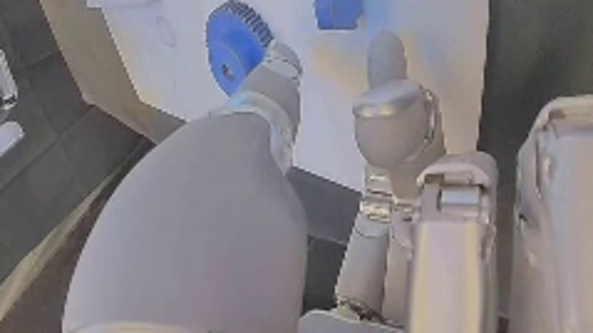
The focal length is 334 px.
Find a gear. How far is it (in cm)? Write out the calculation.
Location: (236, 47)
Edge pixels: (211, 67), (257, 12)
Size in pixels = sqrt((257 - 211)^2 + (67 - 12)^2) = 72 px
True size: about 4.4 cm
Depth = focal length * true size / size in pixels = 334 * 4.4 / 72 = 20.4 cm
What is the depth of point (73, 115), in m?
1.067
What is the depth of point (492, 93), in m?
0.134
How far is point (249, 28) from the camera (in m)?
0.185
